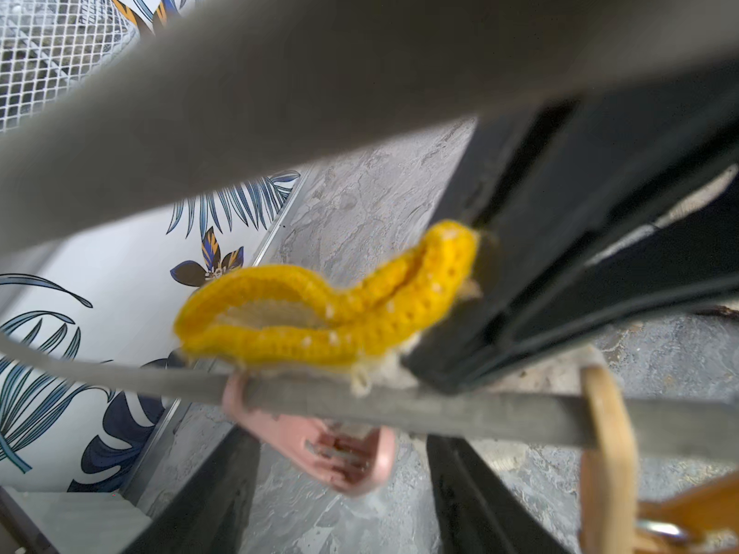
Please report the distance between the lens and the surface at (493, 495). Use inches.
It's roughly 2.7 inches from the lens.
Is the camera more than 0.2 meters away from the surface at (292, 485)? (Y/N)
Y
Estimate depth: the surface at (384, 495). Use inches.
12.0 inches, roughly.
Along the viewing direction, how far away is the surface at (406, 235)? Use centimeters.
Somewhere near 42.9 centimeters.
